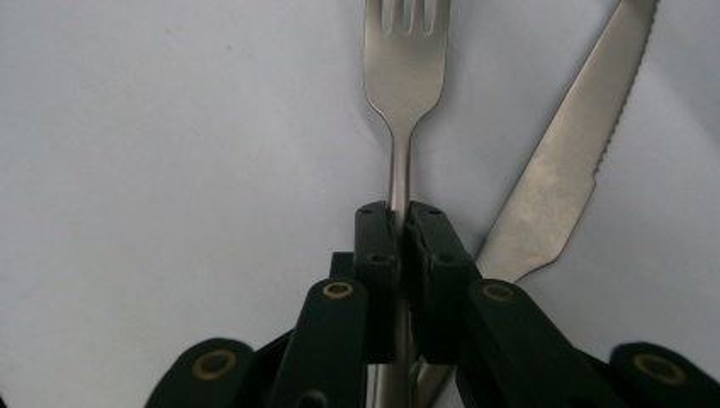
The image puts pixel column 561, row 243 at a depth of 10.7 centimetres.
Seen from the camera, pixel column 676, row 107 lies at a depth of 10.6 centimetres.
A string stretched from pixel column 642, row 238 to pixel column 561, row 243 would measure 2.4 centimetres.
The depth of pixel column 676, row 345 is 10.5 centimetres.
